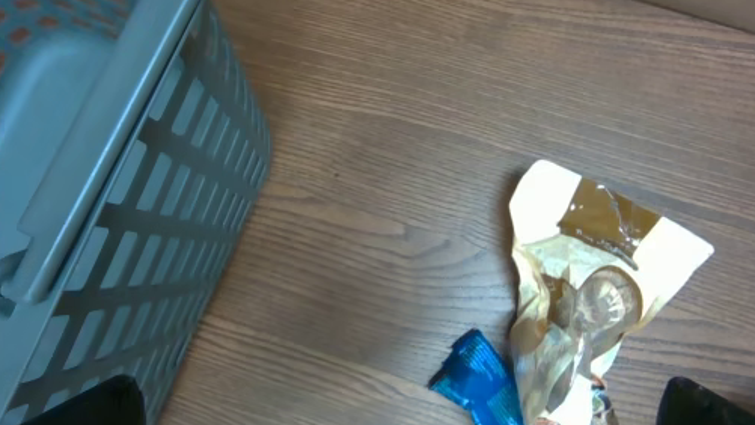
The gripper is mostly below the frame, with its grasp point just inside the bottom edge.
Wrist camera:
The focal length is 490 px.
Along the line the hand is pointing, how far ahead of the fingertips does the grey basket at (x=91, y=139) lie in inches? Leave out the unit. 2.8
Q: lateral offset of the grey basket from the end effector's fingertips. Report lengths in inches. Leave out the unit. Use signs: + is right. -3.5
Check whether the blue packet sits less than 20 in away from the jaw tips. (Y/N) Y
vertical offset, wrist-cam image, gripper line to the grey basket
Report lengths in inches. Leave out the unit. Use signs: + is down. -1.3
